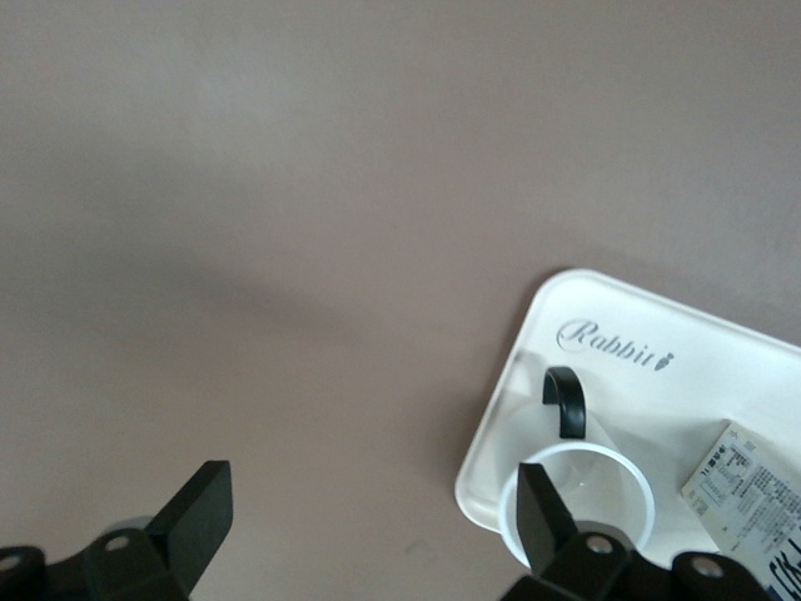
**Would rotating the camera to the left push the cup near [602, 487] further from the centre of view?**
yes

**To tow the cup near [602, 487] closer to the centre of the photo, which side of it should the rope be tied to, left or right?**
left

